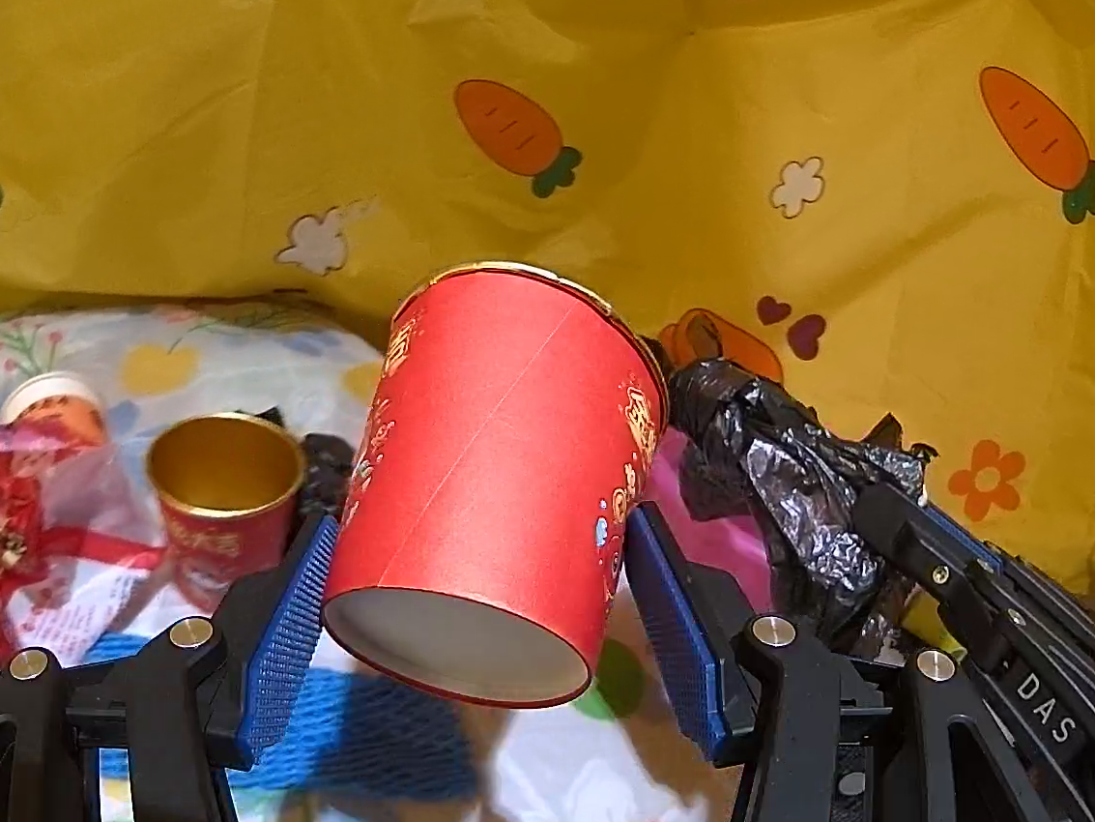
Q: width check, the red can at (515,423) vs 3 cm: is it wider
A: Yes
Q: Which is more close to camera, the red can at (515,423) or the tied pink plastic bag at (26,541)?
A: The red can
